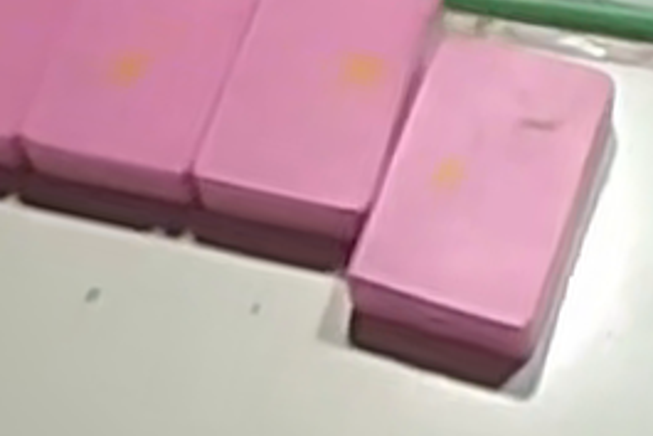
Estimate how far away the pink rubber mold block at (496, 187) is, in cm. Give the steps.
Opposite edges: (533, 46), (425, 366)
Real size: about 7.9 cm
Size in the image = sqrt((533 - 425)^2 + (366 - 46)^2) = 338 px
Focal length: about 1830 px
Distance = focal length * real size / size in the image = 1830 * 7.9 / 338 = 42.8 cm
